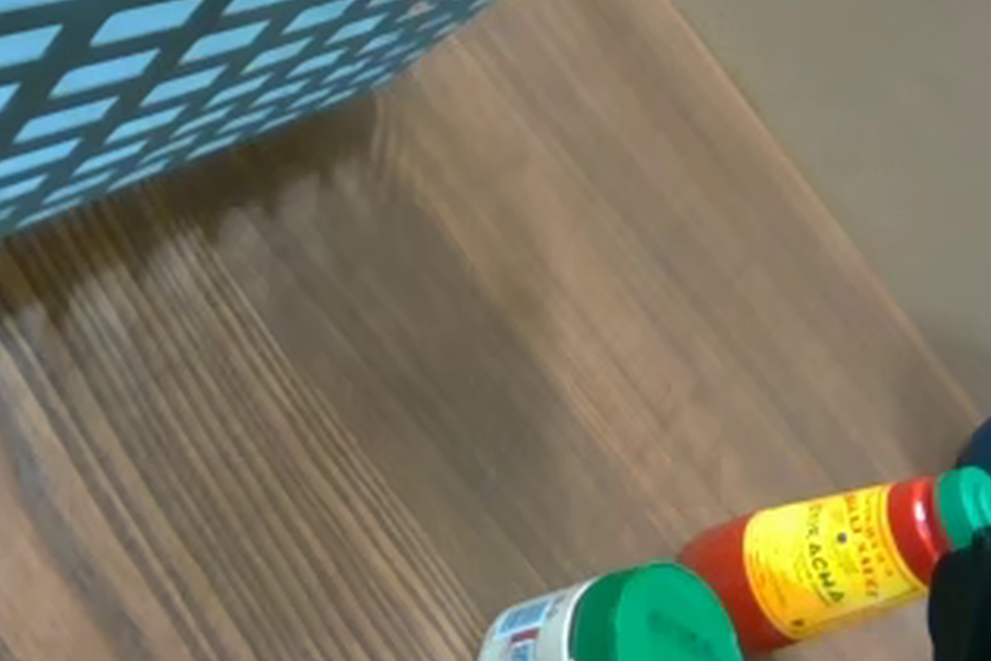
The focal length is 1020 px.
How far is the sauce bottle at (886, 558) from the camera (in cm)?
41.0
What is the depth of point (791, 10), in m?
0.764
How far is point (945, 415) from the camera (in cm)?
76.1
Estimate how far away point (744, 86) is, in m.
0.805
